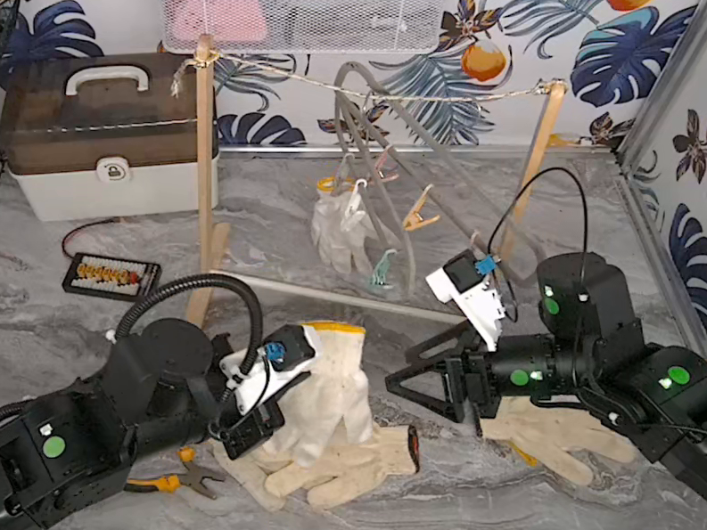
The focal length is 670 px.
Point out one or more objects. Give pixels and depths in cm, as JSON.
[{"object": "brown lidded storage box", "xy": [91, 134], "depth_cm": 97.3}]
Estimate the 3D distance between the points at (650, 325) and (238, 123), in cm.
76.4
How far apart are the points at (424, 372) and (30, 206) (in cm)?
74.1
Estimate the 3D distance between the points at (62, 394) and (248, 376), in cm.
14.8
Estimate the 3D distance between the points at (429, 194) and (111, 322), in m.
0.521
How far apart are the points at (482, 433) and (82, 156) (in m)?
0.700
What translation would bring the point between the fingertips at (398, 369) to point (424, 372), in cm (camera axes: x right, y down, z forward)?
1.4, -1.0, -6.4
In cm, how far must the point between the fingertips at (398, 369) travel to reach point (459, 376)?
9.9
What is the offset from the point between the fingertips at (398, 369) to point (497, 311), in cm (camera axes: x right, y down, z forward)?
8.4, -6.7, -5.7
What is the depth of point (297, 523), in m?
0.837
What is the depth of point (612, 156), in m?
1.267
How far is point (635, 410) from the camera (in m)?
0.512
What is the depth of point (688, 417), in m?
0.494
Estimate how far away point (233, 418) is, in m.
0.581
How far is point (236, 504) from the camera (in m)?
0.845
